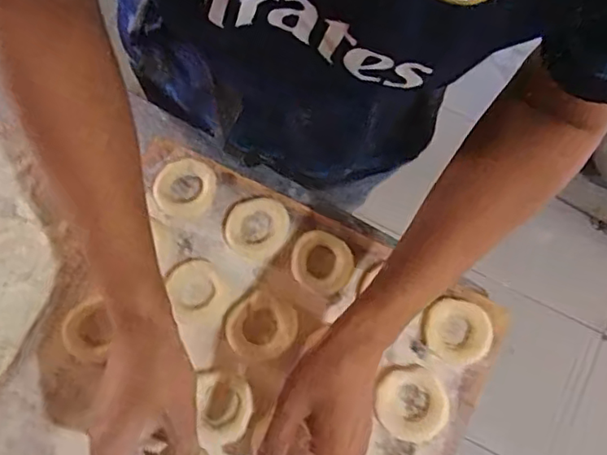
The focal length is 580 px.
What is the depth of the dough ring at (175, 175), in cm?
62.5
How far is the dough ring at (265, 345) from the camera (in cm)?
58.1
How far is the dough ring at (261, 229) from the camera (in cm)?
60.9
